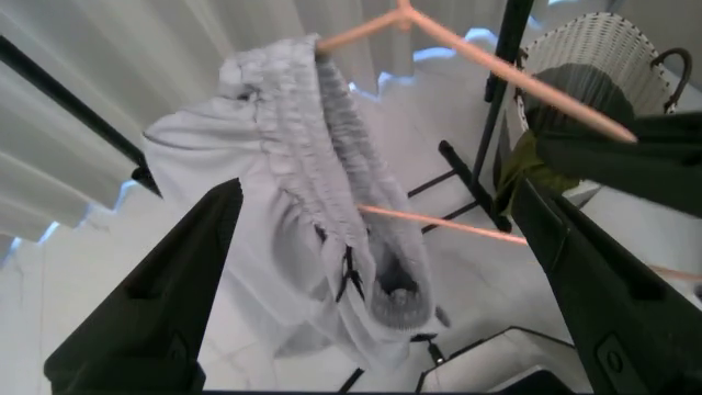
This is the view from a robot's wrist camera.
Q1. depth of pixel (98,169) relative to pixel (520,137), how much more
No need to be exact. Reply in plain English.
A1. Roughly 0.6 meters.

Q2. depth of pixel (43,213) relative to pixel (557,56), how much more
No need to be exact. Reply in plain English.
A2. Roughly 0.4 meters.

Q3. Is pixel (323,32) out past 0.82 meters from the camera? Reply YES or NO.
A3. YES

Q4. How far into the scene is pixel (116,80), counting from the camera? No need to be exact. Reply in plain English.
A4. Depth: 1.1 meters.

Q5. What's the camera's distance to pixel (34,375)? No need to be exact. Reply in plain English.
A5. 1.2 meters from the camera.

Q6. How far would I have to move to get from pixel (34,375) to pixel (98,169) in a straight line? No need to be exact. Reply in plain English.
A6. Close to 0.8 meters.

